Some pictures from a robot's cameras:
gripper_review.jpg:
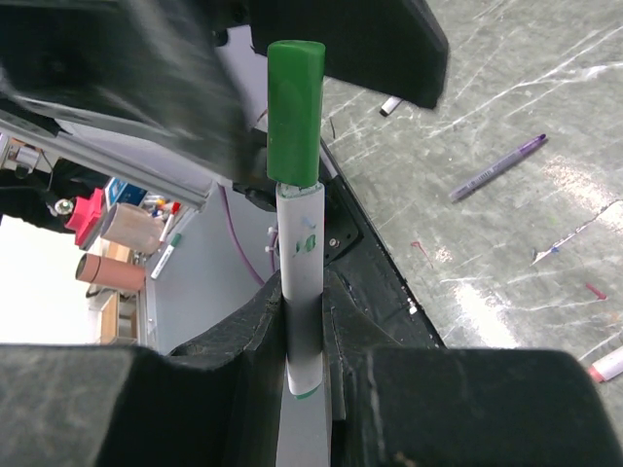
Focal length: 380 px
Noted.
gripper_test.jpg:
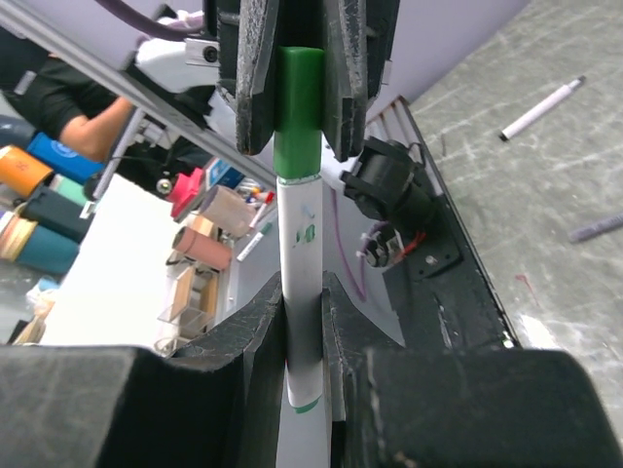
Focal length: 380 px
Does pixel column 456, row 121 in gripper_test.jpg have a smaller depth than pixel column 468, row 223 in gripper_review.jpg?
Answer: Nope.
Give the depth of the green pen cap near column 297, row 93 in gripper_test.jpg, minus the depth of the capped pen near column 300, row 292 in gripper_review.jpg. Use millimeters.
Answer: -28 mm.
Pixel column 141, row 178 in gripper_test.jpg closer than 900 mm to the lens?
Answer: Nope.
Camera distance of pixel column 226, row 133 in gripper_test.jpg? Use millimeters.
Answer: ~488 mm.
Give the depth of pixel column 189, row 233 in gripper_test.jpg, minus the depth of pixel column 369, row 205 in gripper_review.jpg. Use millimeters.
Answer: 434 mm.
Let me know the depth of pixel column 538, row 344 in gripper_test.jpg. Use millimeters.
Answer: ~366 mm.
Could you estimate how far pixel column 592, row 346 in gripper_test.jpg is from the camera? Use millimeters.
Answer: ~332 mm.
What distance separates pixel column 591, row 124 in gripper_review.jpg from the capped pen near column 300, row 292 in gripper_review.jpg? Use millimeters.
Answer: ~356 mm.
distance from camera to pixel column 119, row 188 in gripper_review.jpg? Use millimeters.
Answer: ~1042 mm.
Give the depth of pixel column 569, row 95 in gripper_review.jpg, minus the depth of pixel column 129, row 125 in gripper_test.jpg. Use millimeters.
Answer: -462 mm.
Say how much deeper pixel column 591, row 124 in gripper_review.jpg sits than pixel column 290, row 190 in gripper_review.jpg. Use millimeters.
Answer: ~245 mm.
